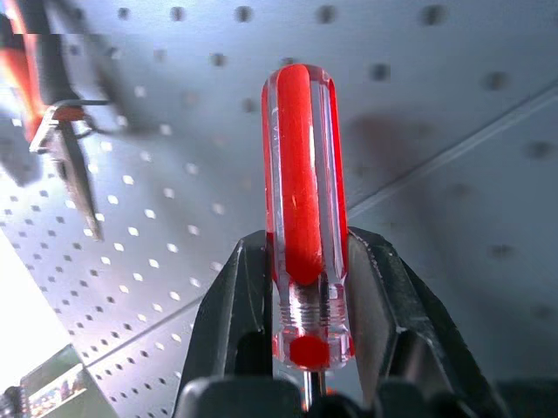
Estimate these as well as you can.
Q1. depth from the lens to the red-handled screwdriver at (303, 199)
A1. 9.2 centimetres

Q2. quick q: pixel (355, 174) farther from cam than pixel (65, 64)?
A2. no

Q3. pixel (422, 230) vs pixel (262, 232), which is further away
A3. pixel (422, 230)

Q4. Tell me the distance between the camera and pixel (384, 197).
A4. 13.8 centimetres

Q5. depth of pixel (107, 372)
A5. 28.9 centimetres

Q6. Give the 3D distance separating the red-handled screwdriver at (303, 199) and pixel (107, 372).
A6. 28.6 centimetres

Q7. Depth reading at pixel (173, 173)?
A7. 17.9 centimetres

